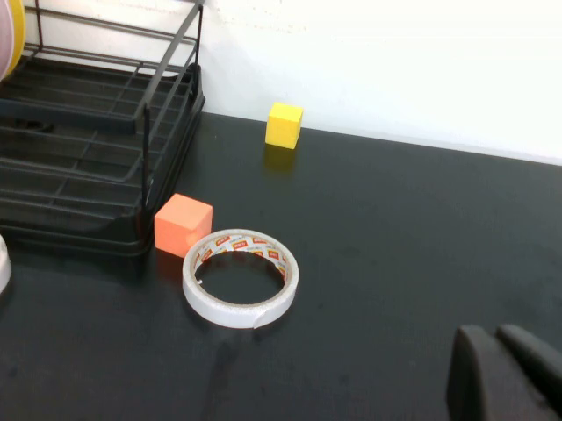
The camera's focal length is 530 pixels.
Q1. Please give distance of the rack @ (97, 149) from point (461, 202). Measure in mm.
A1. approximately 394 millimetres

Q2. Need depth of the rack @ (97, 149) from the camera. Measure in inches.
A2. approximately 21.6 inches

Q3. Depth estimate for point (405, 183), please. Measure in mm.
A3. approximately 606 millimetres

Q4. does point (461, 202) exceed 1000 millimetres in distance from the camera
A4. no

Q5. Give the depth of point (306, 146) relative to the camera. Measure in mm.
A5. approximately 632 millimetres

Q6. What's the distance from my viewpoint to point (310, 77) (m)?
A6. approximately 0.666 metres

